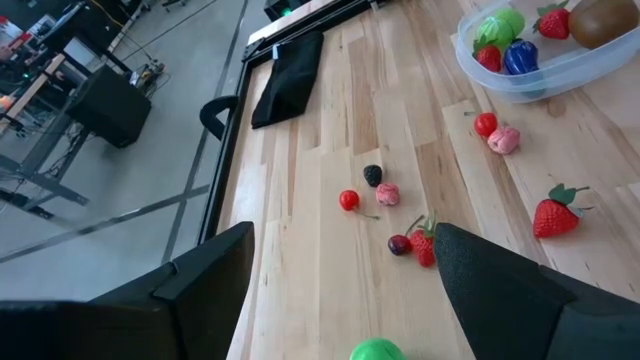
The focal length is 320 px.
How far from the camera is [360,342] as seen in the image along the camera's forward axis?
31.3cm

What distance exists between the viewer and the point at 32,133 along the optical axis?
2948mm

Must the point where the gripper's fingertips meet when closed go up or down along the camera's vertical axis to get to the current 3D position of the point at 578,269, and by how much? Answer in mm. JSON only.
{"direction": "down", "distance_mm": 51}

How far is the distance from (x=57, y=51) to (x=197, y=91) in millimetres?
1459

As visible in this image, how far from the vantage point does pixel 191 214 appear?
210.0cm

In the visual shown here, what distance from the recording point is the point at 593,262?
0.848ft

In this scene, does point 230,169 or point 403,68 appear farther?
point 230,169

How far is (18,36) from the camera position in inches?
120.75

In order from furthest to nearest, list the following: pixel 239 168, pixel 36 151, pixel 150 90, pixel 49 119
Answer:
pixel 150 90
pixel 49 119
pixel 36 151
pixel 239 168

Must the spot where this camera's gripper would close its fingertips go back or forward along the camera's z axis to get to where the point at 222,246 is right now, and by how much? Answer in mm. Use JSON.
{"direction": "back", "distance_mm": 27}

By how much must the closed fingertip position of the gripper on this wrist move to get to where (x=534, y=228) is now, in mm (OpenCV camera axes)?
(177, 21, 173)

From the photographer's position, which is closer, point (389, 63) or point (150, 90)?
point (389, 63)

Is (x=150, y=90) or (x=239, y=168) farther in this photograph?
(x=150, y=90)

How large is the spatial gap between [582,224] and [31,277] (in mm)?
3700

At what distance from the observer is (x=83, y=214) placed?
2.893 meters

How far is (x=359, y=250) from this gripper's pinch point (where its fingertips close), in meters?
0.266

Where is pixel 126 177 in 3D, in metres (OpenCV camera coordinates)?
(-1.755, -0.050, 2.880)

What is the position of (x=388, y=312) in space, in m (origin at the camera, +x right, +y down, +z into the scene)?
(0.064, 0.126, 0.316)

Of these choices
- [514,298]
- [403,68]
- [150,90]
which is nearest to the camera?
[514,298]

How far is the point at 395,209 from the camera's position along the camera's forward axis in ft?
1.225

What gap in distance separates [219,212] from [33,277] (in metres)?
3.212

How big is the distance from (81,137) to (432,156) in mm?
3829

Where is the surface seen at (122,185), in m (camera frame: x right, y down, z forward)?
(-1.764, 0.022, 2.836)

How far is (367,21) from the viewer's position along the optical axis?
62.9 cm

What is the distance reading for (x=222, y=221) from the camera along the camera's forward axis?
1.679 feet

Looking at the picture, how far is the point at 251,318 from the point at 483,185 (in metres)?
0.304

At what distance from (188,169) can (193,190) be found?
0.266 meters
